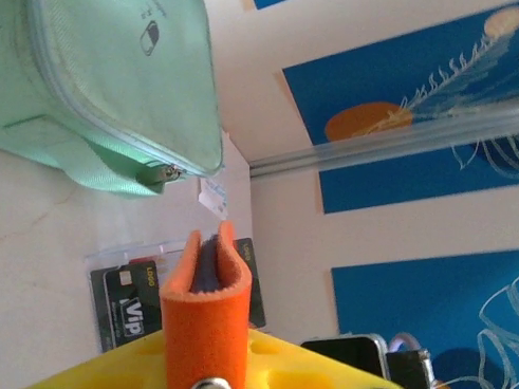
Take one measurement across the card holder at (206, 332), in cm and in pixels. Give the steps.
Actual size ≈ 1.2 cm
Edge pixels: (164, 334), (248, 334)
Apparent size = 248 − 164 = 84 px
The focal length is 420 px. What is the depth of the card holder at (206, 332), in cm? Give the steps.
Depth = focal length × actual size ÷ apparent size = 420 × 1.2 ÷ 84 = 6.0 cm
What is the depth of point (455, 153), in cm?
78.3
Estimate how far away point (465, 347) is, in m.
0.663
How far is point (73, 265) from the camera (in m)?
0.327
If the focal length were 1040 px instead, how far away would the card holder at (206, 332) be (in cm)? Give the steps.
Depth = focal length × actual size ÷ apparent size = 1040 × 1.2 ÷ 84 = 14.9 cm
